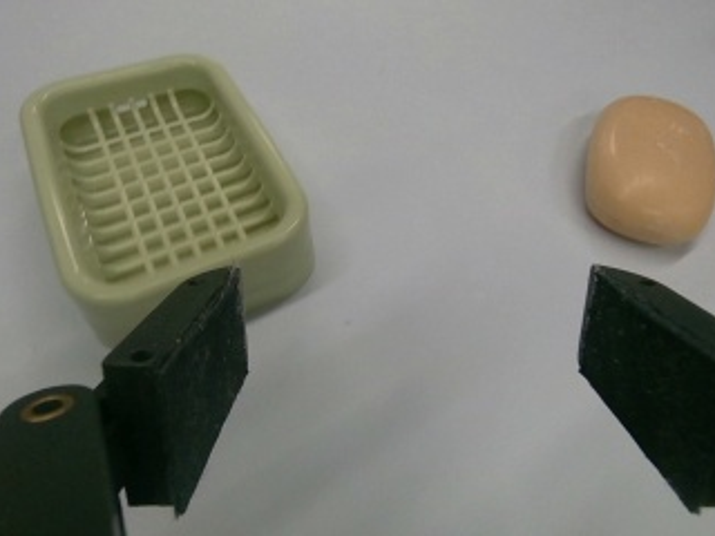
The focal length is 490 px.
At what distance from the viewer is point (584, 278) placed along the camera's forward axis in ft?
0.66

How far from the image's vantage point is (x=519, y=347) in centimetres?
18.2

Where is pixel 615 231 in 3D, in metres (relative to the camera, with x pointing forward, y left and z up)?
(0.210, -0.113, 0.016)

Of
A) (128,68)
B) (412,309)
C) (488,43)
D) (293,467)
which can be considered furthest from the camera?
(488,43)

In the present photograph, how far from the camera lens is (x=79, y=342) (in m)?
0.17

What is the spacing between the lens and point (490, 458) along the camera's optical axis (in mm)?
158

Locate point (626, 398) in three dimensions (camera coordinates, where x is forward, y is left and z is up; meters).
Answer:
(0.084, -0.047, -0.023)

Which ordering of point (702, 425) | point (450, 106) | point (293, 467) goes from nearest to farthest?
point (702, 425) → point (293, 467) → point (450, 106)

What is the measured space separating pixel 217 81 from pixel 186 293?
0.15m

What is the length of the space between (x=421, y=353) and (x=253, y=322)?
6.3 cm

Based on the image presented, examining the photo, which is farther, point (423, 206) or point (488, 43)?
point (488, 43)

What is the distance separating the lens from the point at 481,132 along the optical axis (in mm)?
251

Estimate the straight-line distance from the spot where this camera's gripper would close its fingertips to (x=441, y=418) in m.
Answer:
0.07

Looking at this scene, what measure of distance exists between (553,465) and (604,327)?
89mm

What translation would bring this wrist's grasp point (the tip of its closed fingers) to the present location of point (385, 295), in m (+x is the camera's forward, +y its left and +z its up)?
(0.078, 0.000, -0.003)

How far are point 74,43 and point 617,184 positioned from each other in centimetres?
29.6

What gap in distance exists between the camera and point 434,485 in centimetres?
15.3

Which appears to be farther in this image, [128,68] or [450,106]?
[450,106]

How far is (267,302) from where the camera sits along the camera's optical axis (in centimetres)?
18.6

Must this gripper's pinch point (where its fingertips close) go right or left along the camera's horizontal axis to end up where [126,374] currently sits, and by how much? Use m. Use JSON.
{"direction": "left", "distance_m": 0.042}

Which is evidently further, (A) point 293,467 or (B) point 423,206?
(B) point 423,206

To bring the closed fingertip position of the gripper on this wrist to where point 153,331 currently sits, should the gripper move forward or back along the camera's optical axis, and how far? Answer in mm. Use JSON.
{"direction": "back", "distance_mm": 39}

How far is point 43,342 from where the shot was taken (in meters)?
0.17

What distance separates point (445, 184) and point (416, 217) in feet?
0.09

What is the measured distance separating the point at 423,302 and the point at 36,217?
165mm

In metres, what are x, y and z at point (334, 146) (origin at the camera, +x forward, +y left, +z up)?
(0.239, 0.011, 0.060)

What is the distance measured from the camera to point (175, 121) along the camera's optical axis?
218mm
